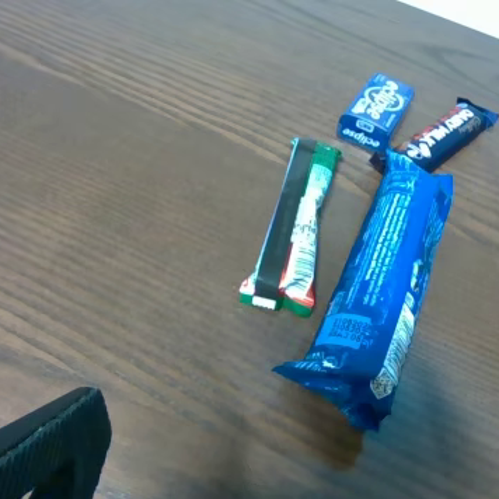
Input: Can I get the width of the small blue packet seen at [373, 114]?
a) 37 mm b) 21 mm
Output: a
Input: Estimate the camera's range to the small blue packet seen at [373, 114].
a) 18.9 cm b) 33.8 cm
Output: b
